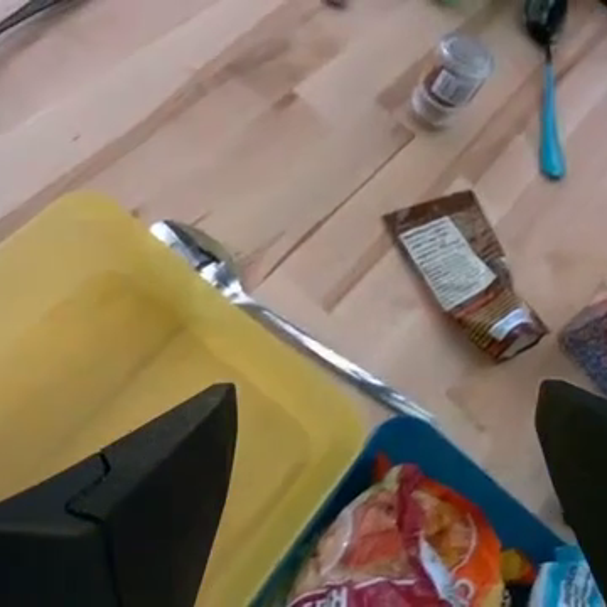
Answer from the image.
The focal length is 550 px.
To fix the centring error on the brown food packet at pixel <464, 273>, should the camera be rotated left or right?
right
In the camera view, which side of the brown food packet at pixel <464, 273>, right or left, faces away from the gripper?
right
